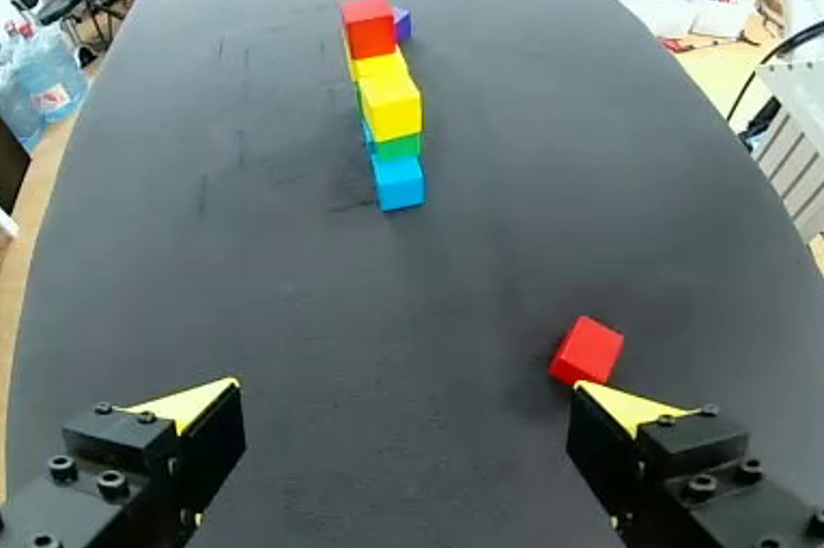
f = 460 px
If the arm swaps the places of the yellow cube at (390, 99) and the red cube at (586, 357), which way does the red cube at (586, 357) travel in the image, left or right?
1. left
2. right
1.
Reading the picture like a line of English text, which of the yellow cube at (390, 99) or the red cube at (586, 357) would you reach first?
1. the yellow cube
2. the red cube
1.
